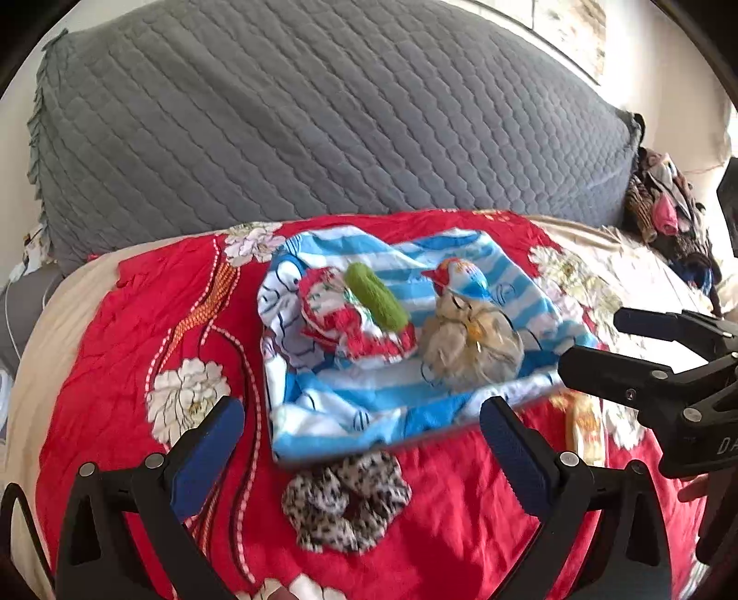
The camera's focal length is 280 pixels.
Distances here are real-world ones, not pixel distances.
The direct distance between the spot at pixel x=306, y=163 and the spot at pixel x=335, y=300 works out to 366 mm.
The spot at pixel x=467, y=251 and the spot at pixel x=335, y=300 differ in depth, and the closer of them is the spot at pixel x=335, y=300.
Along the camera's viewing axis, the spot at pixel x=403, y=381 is 254 mm out.
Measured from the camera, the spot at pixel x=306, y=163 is 467 mm away.
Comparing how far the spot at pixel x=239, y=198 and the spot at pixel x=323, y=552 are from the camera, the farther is the spot at pixel x=239, y=198.
